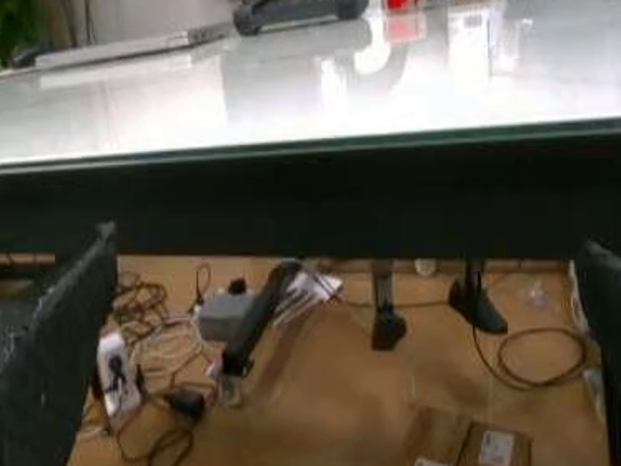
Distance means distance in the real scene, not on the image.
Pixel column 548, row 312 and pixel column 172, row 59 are 1.42m apart.
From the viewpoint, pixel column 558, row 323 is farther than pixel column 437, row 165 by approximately 1.44m.
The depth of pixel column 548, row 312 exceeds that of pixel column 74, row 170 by 1.44m.
